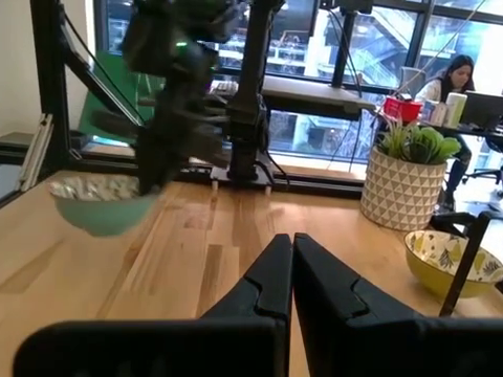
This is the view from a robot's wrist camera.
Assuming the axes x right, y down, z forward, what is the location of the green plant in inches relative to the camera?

(10.5, -3.0, 23.0)

